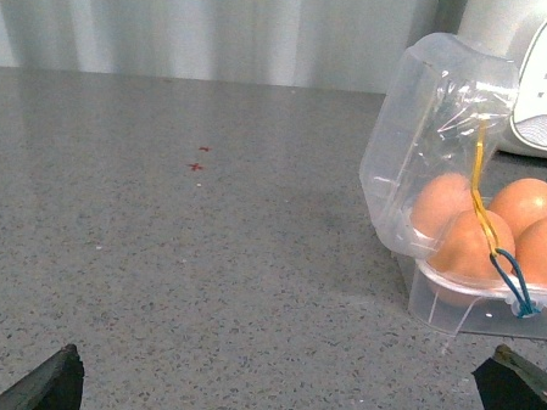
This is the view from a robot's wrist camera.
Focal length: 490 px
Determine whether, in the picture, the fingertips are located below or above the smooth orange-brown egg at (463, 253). below
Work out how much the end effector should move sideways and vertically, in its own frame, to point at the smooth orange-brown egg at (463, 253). right: 105 mm, down: 48 mm
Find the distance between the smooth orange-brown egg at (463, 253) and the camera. 242 mm
